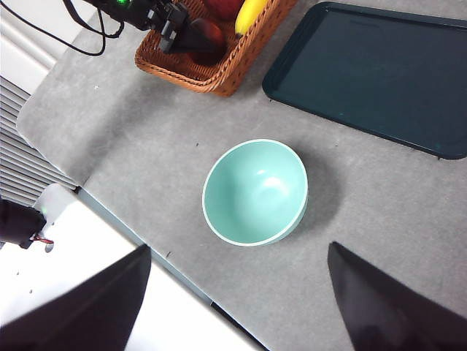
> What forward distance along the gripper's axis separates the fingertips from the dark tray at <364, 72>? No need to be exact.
32 centimetres
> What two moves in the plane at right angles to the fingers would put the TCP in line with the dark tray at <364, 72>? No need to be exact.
15 centimetres right / 4 centimetres up
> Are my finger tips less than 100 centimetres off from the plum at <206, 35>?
yep
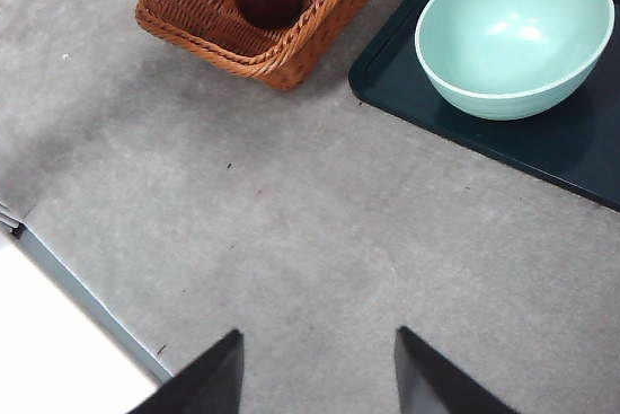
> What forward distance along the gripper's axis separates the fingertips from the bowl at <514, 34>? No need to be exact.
30 centimetres
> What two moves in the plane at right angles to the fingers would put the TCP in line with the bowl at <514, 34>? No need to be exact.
15 centimetres right / 7 centimetres up
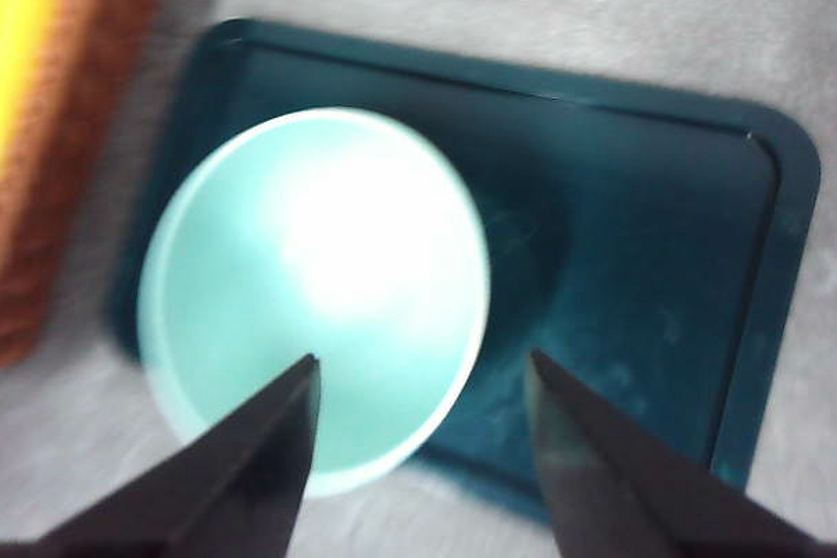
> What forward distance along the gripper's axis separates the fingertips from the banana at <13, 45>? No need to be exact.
18 centimetres
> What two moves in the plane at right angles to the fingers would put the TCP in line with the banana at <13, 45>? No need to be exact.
18 centimetres left / 5 centimetres up
